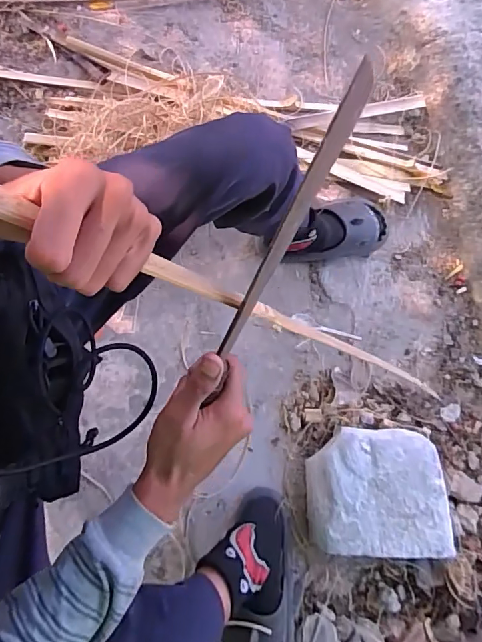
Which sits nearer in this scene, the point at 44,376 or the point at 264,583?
the point at 44,376

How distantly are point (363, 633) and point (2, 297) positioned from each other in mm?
887

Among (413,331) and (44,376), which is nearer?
(44,376)

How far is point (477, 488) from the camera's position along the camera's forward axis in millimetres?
1022

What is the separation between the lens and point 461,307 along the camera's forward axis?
109.4 centimetres

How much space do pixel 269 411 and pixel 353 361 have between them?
212 mm

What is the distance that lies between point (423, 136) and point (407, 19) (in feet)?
1.08

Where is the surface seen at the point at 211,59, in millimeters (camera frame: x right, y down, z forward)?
(-79, -687, 1072)

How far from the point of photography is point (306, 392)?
102.0cm

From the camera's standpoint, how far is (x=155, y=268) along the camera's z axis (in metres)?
0.31

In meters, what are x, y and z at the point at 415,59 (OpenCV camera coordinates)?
(0.445, -0.683, 1.116)

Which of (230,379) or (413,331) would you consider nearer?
(230,379)

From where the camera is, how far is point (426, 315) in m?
1.08

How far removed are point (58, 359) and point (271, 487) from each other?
0.62 metres

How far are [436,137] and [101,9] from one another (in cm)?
89.7

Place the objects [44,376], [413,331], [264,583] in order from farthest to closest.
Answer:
[413,331] > [264,583] > [44,376]

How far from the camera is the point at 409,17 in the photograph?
1.11m

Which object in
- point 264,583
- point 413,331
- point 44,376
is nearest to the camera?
point 44,376

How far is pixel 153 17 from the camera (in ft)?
3.42

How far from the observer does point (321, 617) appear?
94.8 cm

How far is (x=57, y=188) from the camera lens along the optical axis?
0.695 feet

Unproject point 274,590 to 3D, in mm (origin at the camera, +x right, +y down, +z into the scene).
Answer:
(44, 420, 868)

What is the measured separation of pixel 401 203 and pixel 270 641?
881 mm
